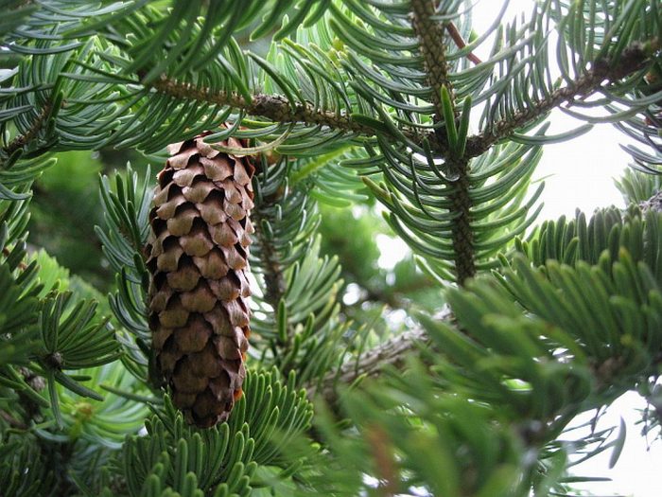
Can you measure the spruce branch located at (x=262, y=105) to the brown twig located at (x=461, y=42)? Give it in inches.
2.4

camera to the brown twig located at (x=461, y=42) distance pls
Give it in inches.
11.9

How long is the hanging cone located at (x=200, y=277), measured along its longest visible side? Give it in inches.
3.6

Quick one: is the hanging cone located at (x=200, y=277) under 0.7 inches wide?
no

Give your best guess for how wide the brown twig located at (x=461, y=42) is. Give it in inches.
0.1

